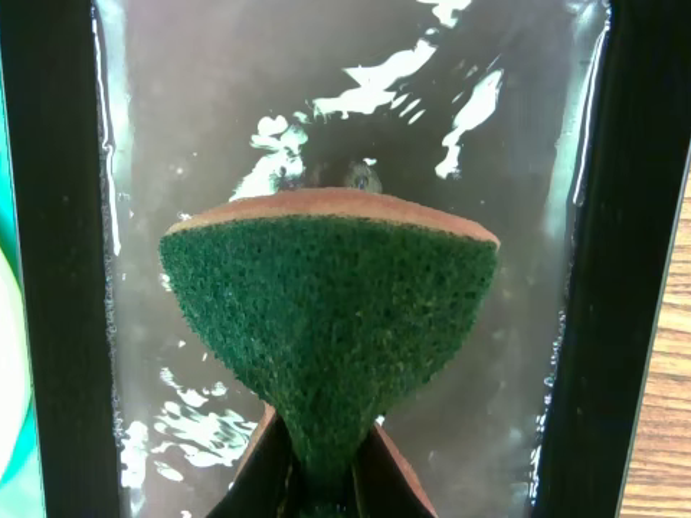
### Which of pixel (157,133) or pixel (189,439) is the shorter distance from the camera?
Pixel (157,133)

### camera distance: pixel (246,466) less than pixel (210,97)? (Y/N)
Y

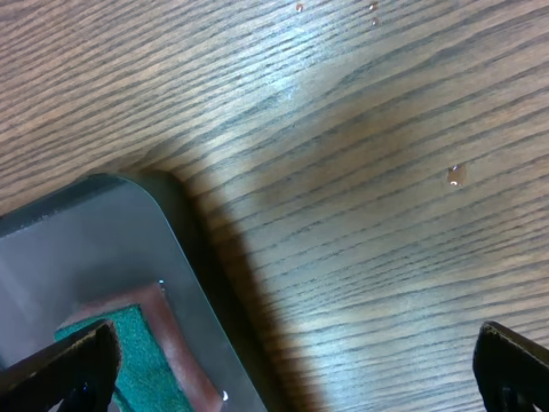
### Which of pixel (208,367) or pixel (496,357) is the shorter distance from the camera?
Pixel (496,357)

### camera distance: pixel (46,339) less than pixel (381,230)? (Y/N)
N

